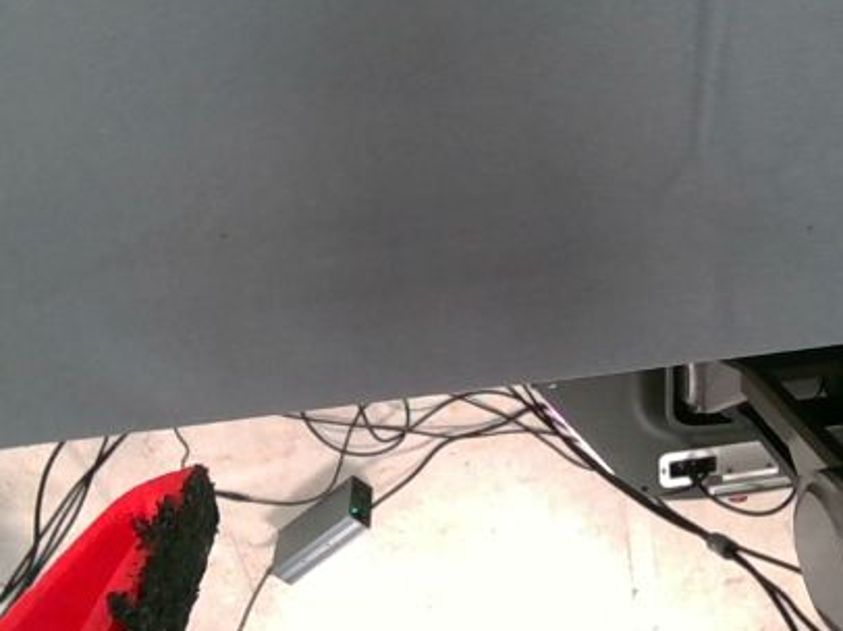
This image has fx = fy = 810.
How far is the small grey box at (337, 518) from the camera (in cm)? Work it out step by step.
True size ≈ 21.1 cm
Endpoints: (275, 563), (371, 494)
Size in pixels = sqrt((371 - 275)^2 + (563 - 494)^2) = 118 px
Depth = focal length * true size / size in pixels = 810 * 21.1 / 118 = 144.8 cm
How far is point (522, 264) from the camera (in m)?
0.222
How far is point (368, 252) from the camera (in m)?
0.217
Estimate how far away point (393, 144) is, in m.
0.202
